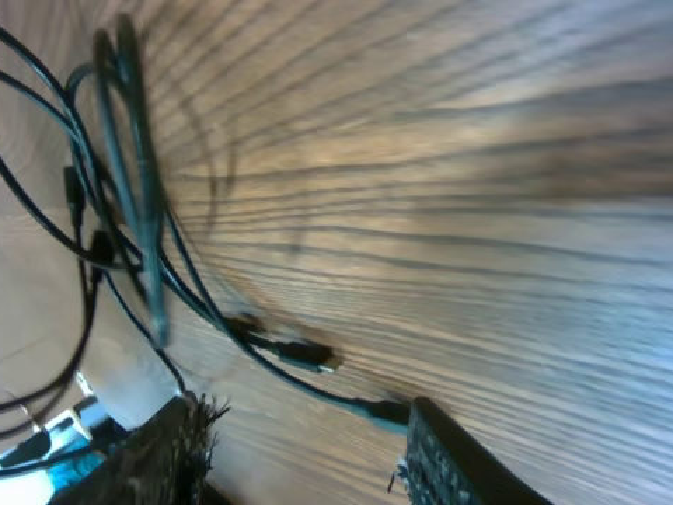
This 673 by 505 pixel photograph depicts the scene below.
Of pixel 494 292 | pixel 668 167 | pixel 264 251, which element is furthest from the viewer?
pixel 264 251

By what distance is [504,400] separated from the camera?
0.145m

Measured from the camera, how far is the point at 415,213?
13.1 centimetres

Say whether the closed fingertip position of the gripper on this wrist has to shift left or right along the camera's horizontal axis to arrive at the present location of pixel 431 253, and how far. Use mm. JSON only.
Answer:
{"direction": "right", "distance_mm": 33}

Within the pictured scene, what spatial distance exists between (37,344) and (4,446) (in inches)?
7.26

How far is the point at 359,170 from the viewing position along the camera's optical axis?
13.7 centimetres

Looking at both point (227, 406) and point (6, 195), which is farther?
point (6, 195)

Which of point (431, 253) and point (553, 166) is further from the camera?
point (431, 253)

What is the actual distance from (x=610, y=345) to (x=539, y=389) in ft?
0.093

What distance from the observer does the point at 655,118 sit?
0.279ft

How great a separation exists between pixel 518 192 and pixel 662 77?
0.115 ft

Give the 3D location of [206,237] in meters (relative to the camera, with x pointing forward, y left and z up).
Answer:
(0.224, 0.065, 0.007)

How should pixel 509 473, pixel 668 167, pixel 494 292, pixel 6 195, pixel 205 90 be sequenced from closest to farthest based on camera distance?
1. pixel 509 473
2. pixel 668 167
3. pixel 494 292
4. pixel 205 90
5. pixel 6 195

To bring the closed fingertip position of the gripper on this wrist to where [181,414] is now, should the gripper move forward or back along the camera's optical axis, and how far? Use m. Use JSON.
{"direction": "back", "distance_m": 0.017}

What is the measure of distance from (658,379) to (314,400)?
157mm

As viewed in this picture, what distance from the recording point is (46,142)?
0.318 metres

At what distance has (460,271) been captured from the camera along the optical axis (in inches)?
5.18

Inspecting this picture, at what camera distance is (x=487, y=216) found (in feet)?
0.384

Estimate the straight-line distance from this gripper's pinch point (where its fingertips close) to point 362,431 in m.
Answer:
0.132

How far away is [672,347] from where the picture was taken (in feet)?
0.340

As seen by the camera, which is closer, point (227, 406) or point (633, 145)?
point (633, 145)

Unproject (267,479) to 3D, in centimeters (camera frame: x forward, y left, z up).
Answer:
(35.7, 5.5, -17.9)

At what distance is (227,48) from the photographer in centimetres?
14.8

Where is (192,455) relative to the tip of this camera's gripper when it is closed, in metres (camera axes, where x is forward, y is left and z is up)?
(-0.016, 0.020, -0.002)

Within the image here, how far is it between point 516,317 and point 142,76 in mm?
174

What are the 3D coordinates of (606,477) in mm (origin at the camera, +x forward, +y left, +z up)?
(134, -77, -65)

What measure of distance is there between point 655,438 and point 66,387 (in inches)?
37.90
